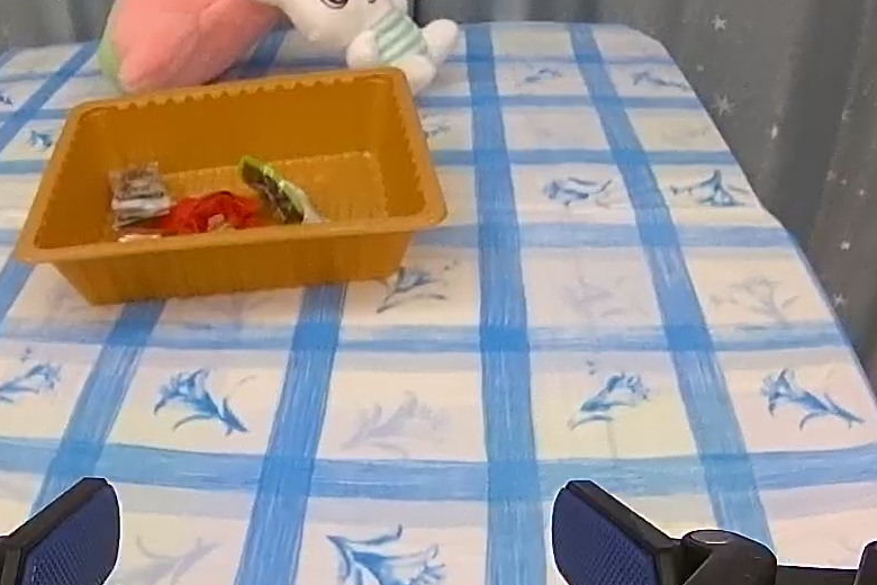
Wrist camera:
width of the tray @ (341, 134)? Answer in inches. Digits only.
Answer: 11
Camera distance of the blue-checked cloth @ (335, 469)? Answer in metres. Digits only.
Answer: 0.43
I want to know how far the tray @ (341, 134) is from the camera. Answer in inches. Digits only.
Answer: 26
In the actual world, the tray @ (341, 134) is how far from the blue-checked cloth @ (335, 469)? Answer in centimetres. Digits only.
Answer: 32
